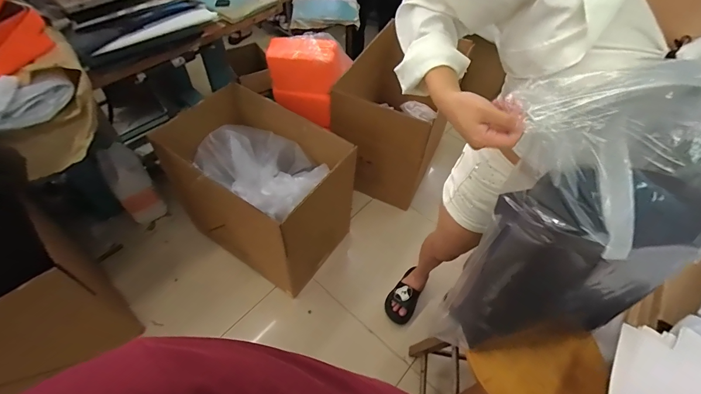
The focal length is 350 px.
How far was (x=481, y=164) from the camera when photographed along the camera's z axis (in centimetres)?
70.4

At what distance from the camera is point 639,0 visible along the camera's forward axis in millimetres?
432

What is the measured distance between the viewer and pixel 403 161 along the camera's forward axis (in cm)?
161.9

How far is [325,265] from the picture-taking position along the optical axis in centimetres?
154.2

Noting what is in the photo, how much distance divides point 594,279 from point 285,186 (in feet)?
3.24

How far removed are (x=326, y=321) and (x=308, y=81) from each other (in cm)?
99.7

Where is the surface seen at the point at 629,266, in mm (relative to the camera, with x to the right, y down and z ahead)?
(382, 96, 483)

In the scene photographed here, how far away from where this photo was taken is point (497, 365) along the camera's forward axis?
0.72 metres

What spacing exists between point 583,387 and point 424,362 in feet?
1.95

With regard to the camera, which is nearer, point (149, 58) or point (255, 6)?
point (149, 58)

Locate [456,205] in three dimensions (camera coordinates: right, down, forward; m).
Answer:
(0.240, 0.019, 0.805)

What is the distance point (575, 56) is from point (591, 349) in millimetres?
632

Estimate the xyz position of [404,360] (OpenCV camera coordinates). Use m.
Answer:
(0.203, 0.614, 1.328)

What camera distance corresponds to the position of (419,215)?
1773 millimetres

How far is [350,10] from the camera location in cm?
182.3

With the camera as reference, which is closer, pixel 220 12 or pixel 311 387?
pixel 311 387

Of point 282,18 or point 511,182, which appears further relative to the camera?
point 282,18

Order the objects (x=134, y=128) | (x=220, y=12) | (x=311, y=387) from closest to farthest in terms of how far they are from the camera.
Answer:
(x=311, y=387)
(x=220, y=12)
(x=134, y=128)

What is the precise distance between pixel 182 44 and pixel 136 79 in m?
0.19

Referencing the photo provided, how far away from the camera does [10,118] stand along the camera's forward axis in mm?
857

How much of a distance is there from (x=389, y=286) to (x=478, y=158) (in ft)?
2.96

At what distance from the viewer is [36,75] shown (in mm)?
853

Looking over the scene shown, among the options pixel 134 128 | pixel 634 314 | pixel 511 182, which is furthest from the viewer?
pixel 134 128
